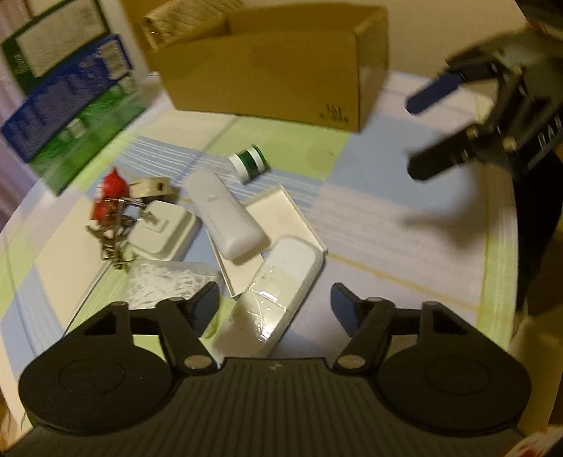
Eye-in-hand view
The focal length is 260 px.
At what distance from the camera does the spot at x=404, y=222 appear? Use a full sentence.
The depth of the spot at x=404, y=222 is 216 mm.
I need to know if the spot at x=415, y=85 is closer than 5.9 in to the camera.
no
